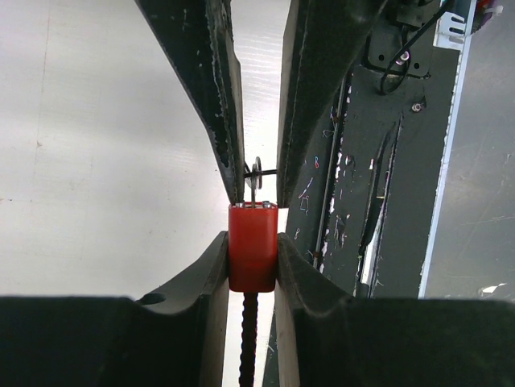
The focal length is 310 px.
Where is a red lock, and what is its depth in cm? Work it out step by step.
Location: (253, 225)
Edge pixels: (253, 206), (253, 292)
Apparent size = 292 − 206 = 86 px
Physical size ≈ 3.0 cm
Distance from the camera = focal length × physical size / apparent size = 310 × 3.0 / 86 = 10.8 cm
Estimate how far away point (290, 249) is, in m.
0.12
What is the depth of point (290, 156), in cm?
9.8
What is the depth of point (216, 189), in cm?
30.8
